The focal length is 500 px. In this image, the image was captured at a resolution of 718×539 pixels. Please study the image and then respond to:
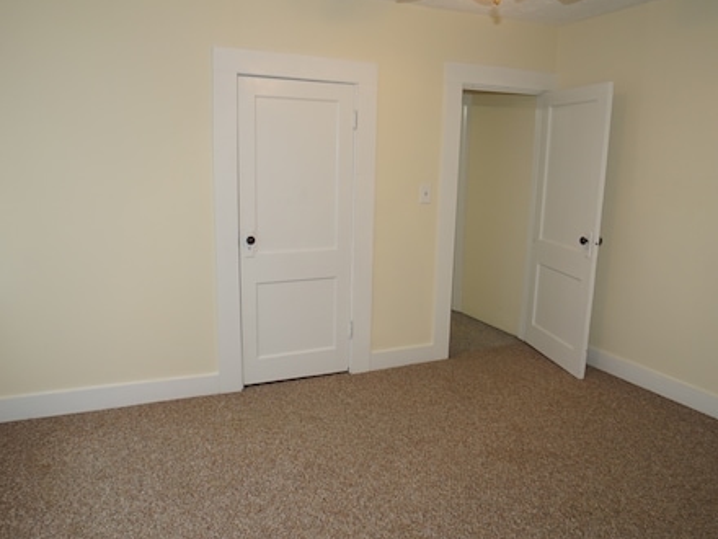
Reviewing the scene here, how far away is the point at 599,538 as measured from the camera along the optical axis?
202 centimetres

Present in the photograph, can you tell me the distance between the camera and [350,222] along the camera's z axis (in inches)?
132

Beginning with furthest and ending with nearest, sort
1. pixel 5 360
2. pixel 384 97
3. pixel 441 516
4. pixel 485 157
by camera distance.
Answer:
pixel 485 157 > pixel 384 97 > pixel 5 360 > pixel 441 516

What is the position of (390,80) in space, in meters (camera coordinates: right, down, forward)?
(0.21, -1.25, 3.30)

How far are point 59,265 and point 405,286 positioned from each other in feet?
7.17

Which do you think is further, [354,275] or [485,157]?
[485,157]

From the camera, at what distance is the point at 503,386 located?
338 centimetres

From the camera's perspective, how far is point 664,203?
3.22 metres

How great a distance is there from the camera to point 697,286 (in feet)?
10.1

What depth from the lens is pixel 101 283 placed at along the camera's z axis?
112 inches

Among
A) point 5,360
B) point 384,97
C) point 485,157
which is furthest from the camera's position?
point 485,157

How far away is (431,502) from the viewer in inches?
87.2

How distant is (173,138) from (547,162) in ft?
8.91

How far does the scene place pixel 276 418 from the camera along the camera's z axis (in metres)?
2.89

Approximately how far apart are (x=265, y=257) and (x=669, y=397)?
9.01ft

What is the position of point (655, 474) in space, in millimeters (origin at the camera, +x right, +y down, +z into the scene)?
(1420, 982, 2437)

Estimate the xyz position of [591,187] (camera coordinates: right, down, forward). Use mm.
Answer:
(1562, -556, 3372)

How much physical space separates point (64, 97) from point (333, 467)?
2355mm

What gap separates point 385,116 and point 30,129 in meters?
2.06

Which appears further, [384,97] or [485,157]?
[485,157]

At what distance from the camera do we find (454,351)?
4010 mm

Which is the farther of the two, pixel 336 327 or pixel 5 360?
pixel 336 327

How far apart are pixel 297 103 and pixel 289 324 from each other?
1.43 metres
